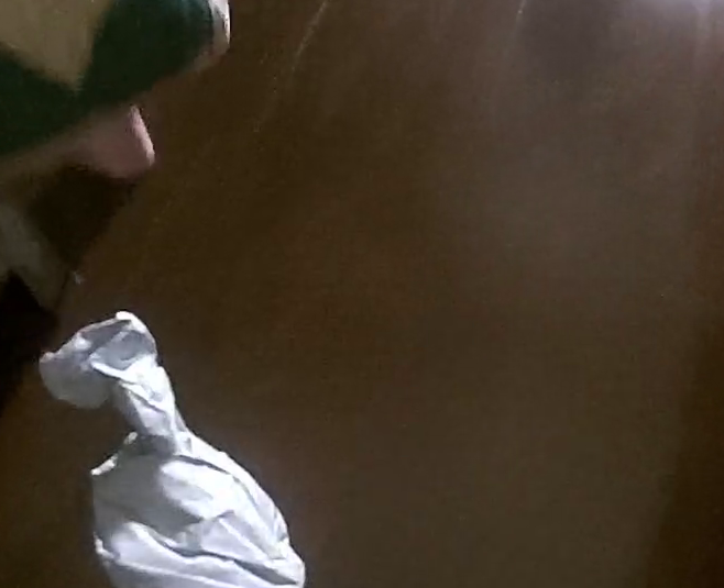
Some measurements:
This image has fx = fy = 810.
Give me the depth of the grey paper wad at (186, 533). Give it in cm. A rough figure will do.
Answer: Roughly 12 centimeters.
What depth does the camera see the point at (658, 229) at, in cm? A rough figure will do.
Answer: Roughly 50 centimeters.
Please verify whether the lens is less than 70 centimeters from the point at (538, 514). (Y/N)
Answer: Y.
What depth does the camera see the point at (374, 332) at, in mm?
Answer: Roughly 475 millimeters.
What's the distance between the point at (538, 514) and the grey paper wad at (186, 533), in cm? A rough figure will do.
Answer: Roughly 34 centimeters.
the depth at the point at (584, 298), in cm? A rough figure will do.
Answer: Roughly 48 centimeters.
